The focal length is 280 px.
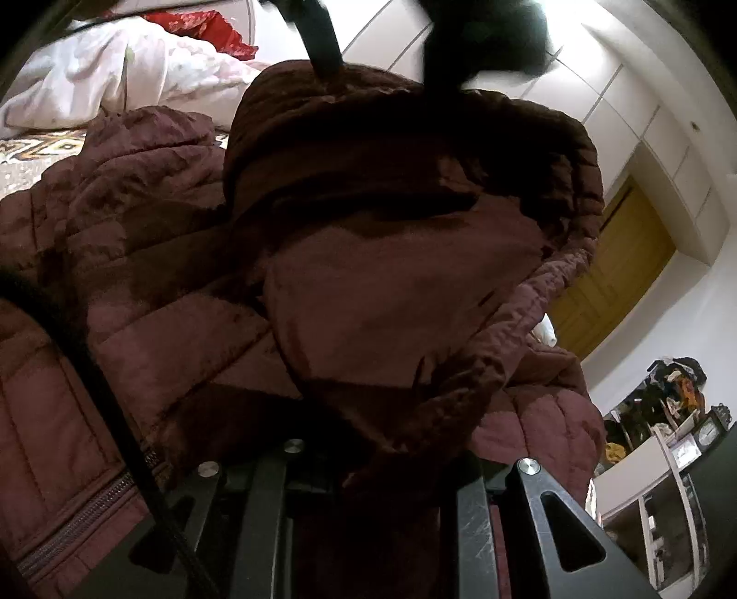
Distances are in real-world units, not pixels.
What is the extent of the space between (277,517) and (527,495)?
6.2cm

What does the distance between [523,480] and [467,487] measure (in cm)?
1.7

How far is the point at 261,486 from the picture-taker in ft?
0.187

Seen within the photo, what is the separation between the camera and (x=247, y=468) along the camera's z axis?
6.6 centimetres

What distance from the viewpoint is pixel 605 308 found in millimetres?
2055

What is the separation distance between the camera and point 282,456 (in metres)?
0.070

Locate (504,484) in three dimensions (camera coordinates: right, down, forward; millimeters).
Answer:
(41, 49, 65)

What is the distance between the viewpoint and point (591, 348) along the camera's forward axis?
225.2cm

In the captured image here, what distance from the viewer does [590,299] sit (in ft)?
6.853

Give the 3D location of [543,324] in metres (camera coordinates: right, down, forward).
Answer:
(0.482, 0.020, 0.653)

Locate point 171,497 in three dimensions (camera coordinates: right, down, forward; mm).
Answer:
(-48, 45, 48)

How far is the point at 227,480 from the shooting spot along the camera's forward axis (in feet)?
0.199

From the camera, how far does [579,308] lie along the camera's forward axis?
216.3 cm

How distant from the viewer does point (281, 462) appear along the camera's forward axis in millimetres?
67
